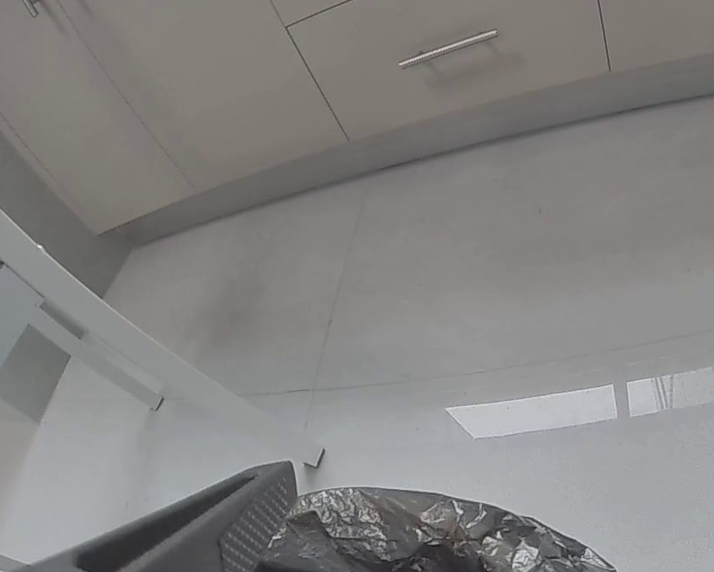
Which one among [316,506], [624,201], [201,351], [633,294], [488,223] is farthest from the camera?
[201,351]

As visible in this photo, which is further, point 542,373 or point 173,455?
point 173,455

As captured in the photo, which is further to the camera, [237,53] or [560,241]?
[237,53]

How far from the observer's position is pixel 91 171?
0.967 m

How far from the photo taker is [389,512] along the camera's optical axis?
19.9cm

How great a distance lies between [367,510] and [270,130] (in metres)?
0.711

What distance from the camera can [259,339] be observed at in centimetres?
74.1

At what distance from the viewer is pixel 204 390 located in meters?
0.422

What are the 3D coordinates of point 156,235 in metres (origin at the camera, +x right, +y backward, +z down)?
(-0.540, -1.197, -0.125)

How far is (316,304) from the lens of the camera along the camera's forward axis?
0.722 meters

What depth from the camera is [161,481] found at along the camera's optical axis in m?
0.655

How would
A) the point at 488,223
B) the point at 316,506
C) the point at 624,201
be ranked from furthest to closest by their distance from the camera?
the point at 488,223 > the point at 624,201 > the point at 316,506

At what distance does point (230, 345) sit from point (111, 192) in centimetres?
52.8

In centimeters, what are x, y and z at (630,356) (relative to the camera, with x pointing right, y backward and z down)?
(28.4, -40.9, 8.2)

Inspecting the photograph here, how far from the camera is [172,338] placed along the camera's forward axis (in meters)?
0.873

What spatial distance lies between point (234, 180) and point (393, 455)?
0.698 metres

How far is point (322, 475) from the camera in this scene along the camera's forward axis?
0.527 metres

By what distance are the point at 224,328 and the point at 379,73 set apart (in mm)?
500

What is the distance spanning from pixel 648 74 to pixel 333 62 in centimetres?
51.7

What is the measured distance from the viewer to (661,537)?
0.299m

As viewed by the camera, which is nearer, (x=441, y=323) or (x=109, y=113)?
(x=441, y=323)

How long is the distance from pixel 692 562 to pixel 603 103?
68.7cm

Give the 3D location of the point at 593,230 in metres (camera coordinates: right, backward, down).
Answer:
(0.312, -0.533, -0.071)
